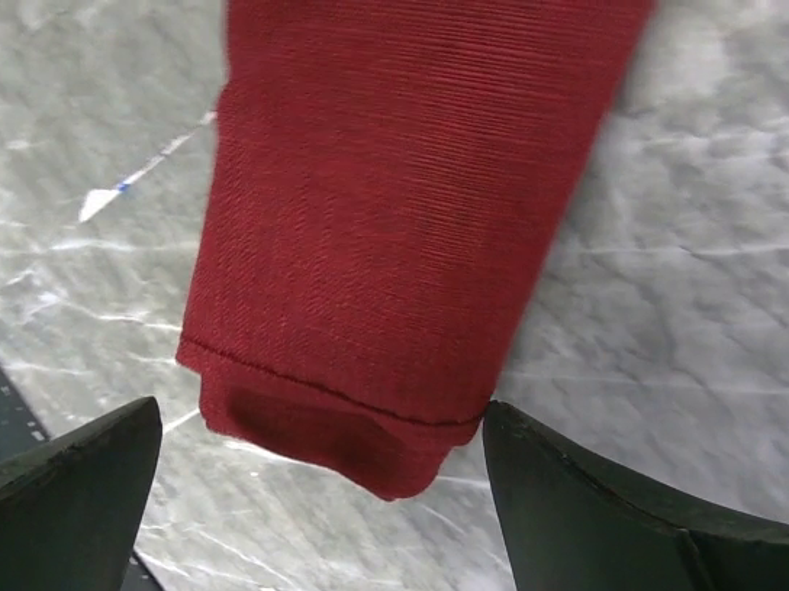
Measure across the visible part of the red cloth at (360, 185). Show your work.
Real size ≈ 8.1 cm
Opposite edges: (219, 129), (542, 259)
Size in the image = √((542 − 219)² + (259 − 129)²) = 348 px
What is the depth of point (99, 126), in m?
0.177
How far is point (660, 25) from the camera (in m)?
0.110
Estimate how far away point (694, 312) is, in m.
0.130
